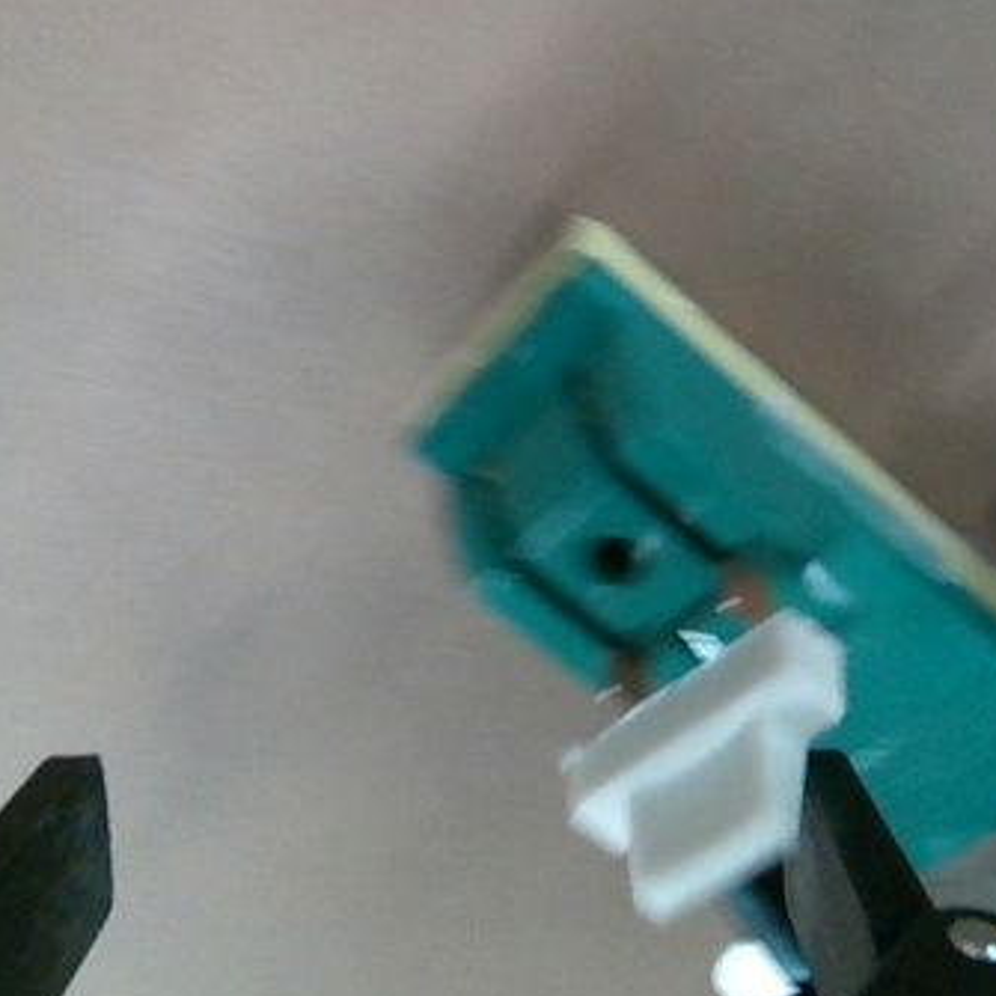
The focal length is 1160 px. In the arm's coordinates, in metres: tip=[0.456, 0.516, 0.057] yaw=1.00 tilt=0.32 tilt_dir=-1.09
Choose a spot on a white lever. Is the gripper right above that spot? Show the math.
White lever: at (709, 792)
Where the gripper would land: (508, 560)
Gap right in the image: about 0.037 m
Gap up in the image: about 0.011 m, after correcting for the viewing angle (in raw pixels, the point is below the landing spot)
Image right, in the arm's axes = (cos(yaw), sin(yaw)) = (cos(1.00), sin(1.00)) = (0.540, 0.841)
Image up, in the arm's axes = (-sin(yaw), cos(yaw)) = (-0.841, 0.540)
Move = gap right * image right + gap up * image up = 0.037 * (0.540, 0.841) + 0.011 * (-0.841, 0.540) = (0.011, 0.037) m
Goal = tip + move = (0.456, 0.516) + (0.011, 0.037) = (0.467, 0.553) m
Length of the move = sqrt(0.011^2 + 0.037^2) = 0.039 m
Lined up (within 0.02 m)? 0.039 >= 0.02, so no
